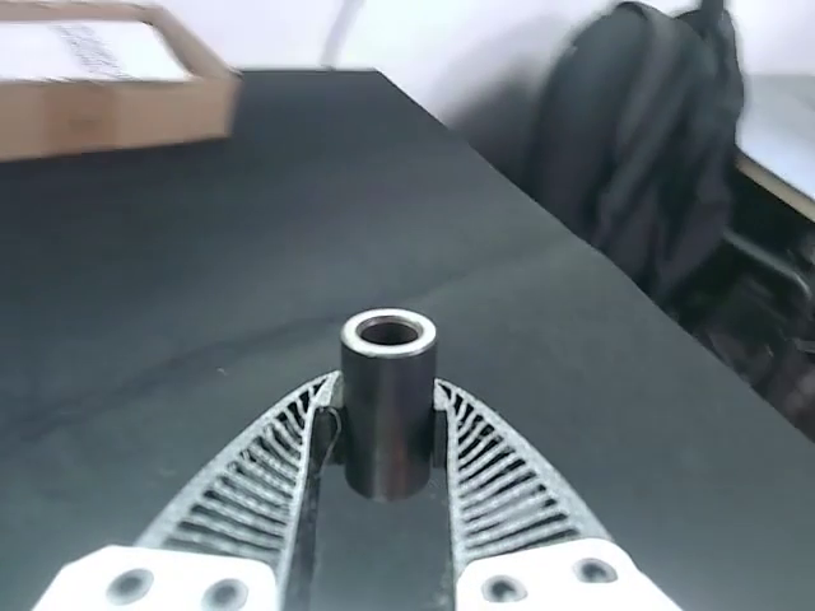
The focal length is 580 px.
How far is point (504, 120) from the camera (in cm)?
88.9
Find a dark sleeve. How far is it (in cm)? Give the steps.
Location: (390, 432)
Edge pixels: (383, 501), (390, 309)
Size in the image = √((390 − 383)² + (501 − 309)²) = 192 px
Actual size ≈ 4.1 cm
Distance from the camera = focal length × actual size ÷ size in the image = 580 × 4.1 ÷ 192 = 12.4 cm
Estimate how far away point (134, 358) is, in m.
0.286
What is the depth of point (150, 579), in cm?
7.3
